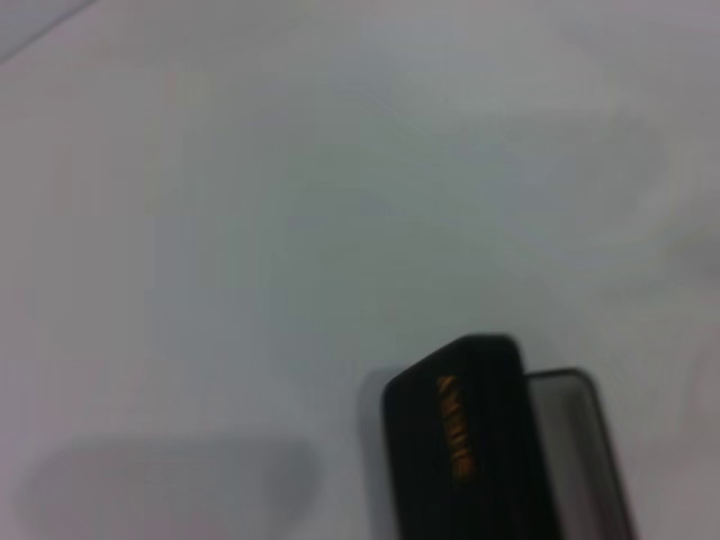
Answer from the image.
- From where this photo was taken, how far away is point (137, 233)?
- roughly 30.9 centimeters
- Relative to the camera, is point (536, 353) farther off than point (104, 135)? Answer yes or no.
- no
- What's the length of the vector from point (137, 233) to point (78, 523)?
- roughly 12.2 centimeters
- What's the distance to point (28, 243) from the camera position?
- roughly 31.0 centimeters
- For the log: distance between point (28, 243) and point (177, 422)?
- roughly 11.0 centimeters
